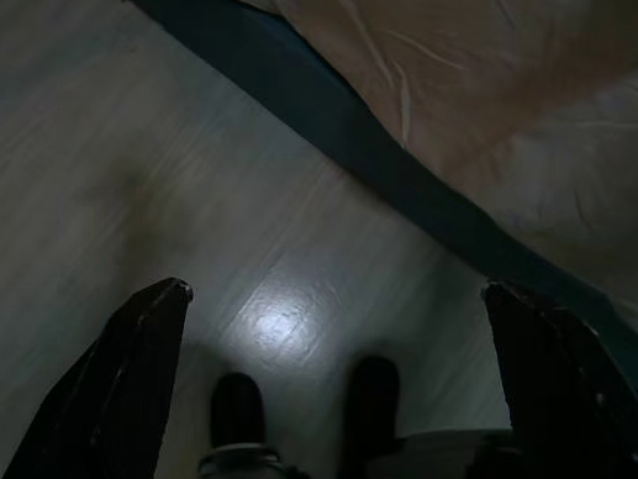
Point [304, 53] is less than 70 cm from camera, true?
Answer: Yes.
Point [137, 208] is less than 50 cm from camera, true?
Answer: No.
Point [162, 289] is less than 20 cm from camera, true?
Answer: Yes.
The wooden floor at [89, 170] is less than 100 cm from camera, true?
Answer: Yes.
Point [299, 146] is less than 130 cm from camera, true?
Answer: Yes.
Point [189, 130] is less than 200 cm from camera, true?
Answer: Yes.
